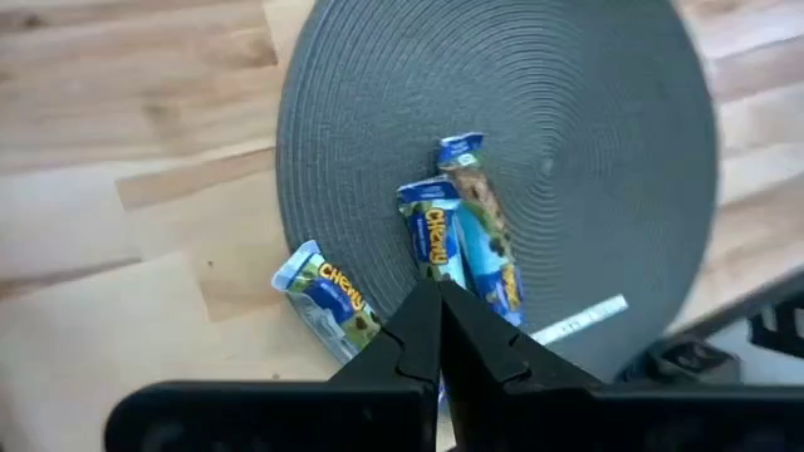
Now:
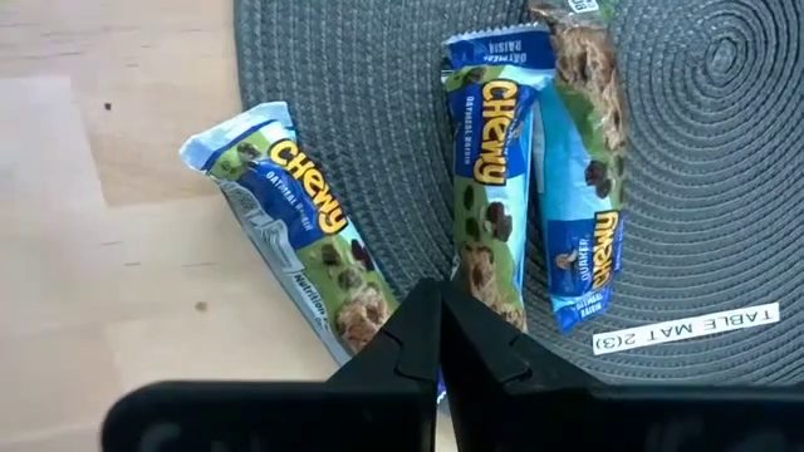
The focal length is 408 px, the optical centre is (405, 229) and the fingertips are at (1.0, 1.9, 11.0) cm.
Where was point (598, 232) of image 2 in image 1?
[505, 277]
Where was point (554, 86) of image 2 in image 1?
[462, 205]
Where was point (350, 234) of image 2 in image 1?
[368, 308]
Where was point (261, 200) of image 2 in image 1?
[315, 299]
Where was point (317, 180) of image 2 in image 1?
[345, 281]
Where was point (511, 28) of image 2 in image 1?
[432, 179]
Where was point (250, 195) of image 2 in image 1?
[309, 298]
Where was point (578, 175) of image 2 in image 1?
[486, 247]
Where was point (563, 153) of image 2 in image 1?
[475, 238]
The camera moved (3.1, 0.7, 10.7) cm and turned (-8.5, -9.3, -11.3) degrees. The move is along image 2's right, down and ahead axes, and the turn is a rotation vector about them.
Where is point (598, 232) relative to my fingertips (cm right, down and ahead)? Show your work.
Same point in image 1: (505, 277)
Lens distortion: small, but the parallax is too slight for a reliable depth
Estimated depth ≈ 15.3 cm
Right of the camera = (x − centre x) × depth / focal length = (598 − 405) × 15.3 / 408 = 7.2 cm
Down from the camera = (y − centre y) × depth / focal length = (232 − 229) × 15.3 / 408 = 0.1 cm
Offset = (right, down, depth) − fingertips = (7.2, 0.1, 15.3) − (1.0, 1.9, 11.0) = (6.2, -1.8, 4.3) cm
Would closing now pinch that exact spot? no
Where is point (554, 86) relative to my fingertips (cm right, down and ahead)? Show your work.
Same point in image 1: (462, 205)
Lens distortion: small
Without the rotation = (462, 205) rotated by (8.5, 9.3, 11.3) degrees = (543, 161)
Shift in y = 161 − 86 = 75 px
Pixels from centre = 161 − 229 = -68 px
Depth = (focal length × move down − pixels from centre × move ahead) / shift = (408 × 0.7 − (-68) × 10.7) / 75 = (285.6 − (-727.6)) / 75 = 1013.2 / 75 = 13.5 cm
Right of the camera = (x − centre x) × depth / focal length = (554 − 405) × 13.5 / 408 = 4.9 cm
Down from the camera = (y − centre y) × depth / focal length = (86 − 229) × 13.5 / 408 = -4.7 cm
Offset = (right, down, depth) − fingertips = (4.9, -4.7, 13.5) − (1.0, 1.9, 11.0) = (3.9, -6.6, 2.5) cm
Would closing now pinch that exact spot? no
